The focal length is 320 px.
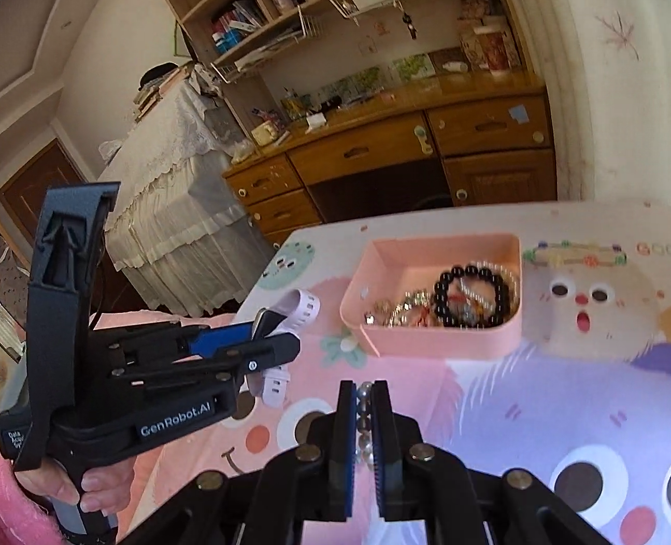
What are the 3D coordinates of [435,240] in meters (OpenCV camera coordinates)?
(0.110, -0.037, 0.340)

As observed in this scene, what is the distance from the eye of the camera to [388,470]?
0.067 metres

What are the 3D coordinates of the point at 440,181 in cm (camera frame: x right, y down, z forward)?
(36.9, -33.7, 106.7)

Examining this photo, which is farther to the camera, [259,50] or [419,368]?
[259,50]

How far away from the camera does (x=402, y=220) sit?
47.9 centimetres

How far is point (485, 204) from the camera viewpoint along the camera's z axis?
888mm

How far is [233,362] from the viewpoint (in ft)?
0.479

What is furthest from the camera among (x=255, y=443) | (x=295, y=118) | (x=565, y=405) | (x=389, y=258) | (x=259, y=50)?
(x=295, y=118)

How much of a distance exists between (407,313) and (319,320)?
0.119 m

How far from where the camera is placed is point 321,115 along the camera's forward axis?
1002mm

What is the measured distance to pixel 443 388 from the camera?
25.4cm

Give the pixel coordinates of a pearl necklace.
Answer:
[365, 427]

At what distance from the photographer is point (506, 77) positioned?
712mm

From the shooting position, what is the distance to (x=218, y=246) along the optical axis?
4.494ft

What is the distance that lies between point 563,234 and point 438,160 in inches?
25.83

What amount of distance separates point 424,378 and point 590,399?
0.505 ft

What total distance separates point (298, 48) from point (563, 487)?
1637 mm

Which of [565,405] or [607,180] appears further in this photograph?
[607,180]
